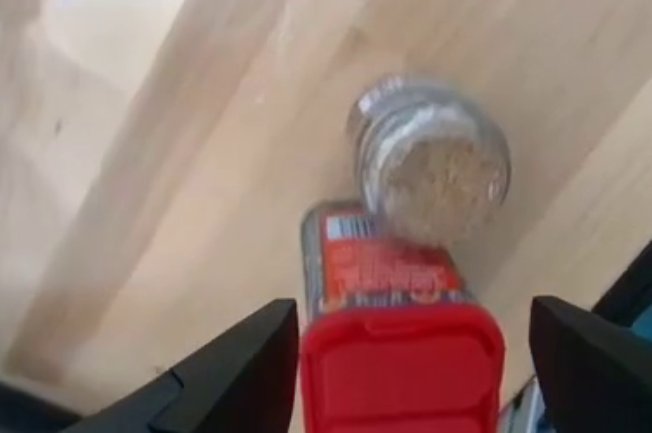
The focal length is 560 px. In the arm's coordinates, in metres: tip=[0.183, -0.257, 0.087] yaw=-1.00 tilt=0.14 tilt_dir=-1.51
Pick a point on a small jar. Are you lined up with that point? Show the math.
Small jar: pixel (432, 167)
Going straight down, the gripper lands at: (352, 174)
Offset right in the picture ≈ 0.013 m
Offset up in the picture ≈ 0.020 m
Picture right, in the arm's axes = (cos(yaw), sin(yaw)) = (cos(-1.00), sin(-1.00)) = (0.540, -0.841)
Picture up, in the arm's axes = (-sin(yaw), cos(yaw)) = (0.841, 0.540)
Move = offset right × picture right + offset up × picture up = 0.013 × (0.540, -0.841) + 0.020 × (0.841, 0.540) = (0.024, 0.000) m
New position = tip + move = (0.183, -0.257) + (0.024, 0.000) = (0.207, -0.257) m
Distance to move = √(0.024² + 0.000²) = 0.024 m
Lined up (within 0.02 m)? 0.024 ≥ 0.02, so no
